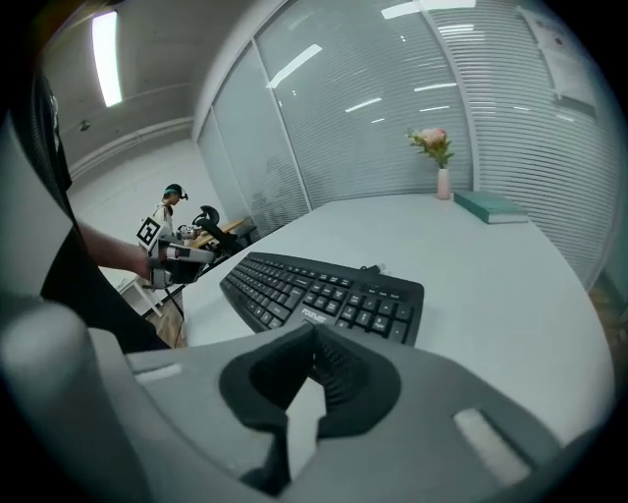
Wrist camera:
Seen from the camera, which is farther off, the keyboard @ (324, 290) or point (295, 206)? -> point (295, 206)
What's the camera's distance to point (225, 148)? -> 149.9 cm
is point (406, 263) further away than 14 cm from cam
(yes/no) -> yes
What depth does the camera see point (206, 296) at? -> 35.4 cm
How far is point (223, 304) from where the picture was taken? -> 30.4 cm
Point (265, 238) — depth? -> 66.3 cm
